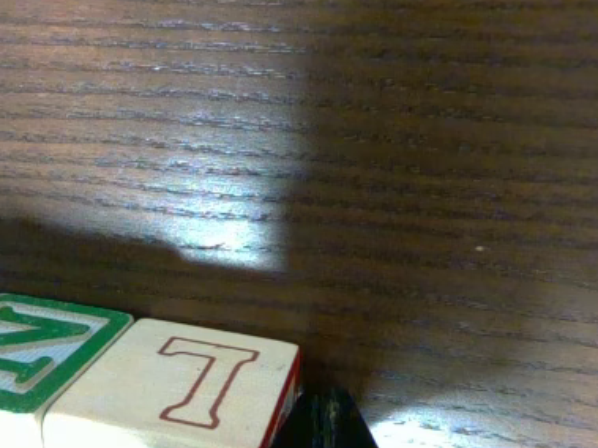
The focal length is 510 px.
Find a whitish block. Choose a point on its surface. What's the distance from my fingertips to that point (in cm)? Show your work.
Where the fingertips would meet: at (313, 436), depth ≈ 9.5 cm
Whitish block: at (163, 423), depth ≈ 7.1 cm
Forward = object depth − fingertip depth = 7.1 − 9.5 = -2.4 cm
Right of the fingertips ≈ -2.1 cm
Down from the fingertips ≈ -1.0 cm
Distance = √(forward² + right² + down²) = √((-2.4)² + (-2.1)² + (-1.0)²) = 3.3 cm
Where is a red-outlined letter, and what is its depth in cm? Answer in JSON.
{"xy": [194, 410], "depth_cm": 7.4}
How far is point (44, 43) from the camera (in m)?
0.08
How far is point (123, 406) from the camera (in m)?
0.07
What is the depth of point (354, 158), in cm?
7.9
